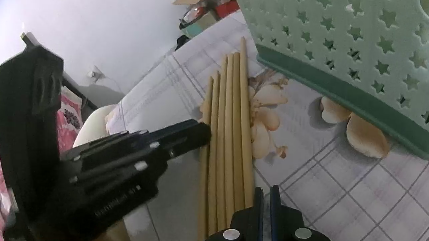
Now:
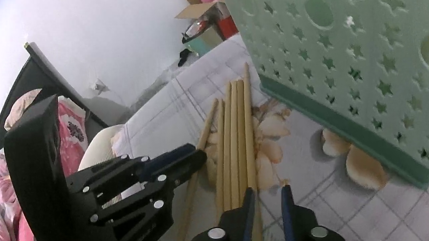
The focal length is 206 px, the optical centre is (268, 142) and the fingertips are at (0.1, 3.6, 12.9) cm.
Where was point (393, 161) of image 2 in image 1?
[395, 129]
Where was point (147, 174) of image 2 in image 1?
[141, 146]
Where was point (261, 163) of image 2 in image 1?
[257, 131]
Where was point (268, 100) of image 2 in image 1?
[265, 71]
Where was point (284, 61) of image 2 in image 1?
[282, 27]
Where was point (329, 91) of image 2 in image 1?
[329, 54]
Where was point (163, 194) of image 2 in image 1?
[150, 158]
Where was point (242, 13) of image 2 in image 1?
out of view
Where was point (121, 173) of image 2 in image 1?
[115, 144]
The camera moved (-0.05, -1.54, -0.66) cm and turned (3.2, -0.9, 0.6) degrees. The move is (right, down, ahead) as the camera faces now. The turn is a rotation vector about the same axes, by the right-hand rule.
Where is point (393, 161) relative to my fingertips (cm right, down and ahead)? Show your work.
In image 1: (395, 129)
Lens distortion: too large to triangulate
Depth ≈ 11.2 cm
Right of the camera ≈ 7.9 cm
Down from the camera ≈ 1.2 cm
Offset = (right, down, depth) − fingertips = (7.9, 1.2, 11.2) − (0.1, 3.6, 12.9) = (7.8, -2.4, -1.7) cm
Between the fingers? no
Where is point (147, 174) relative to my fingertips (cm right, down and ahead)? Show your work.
In image 1: (141, 146)
Lens distortion: too large to triangulate
Depth ≈ 13.7 cm
Right of the camera ≈ -9.3 cm
Down from the camera ≈ 2.5 cm
Offset = (right, down, depth) − fingertips = (-9.3, 2.5, 13.7) − (0.1, 3.6, 12.9) = (-9.4, -1.1, 0.8) cm
Between the fingers? no
